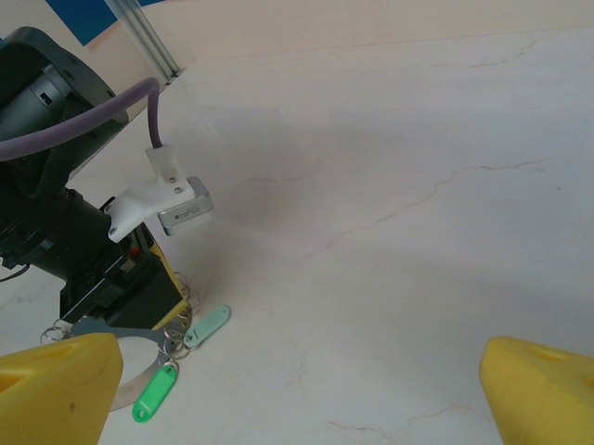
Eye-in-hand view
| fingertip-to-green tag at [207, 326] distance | 10.2 inches. |
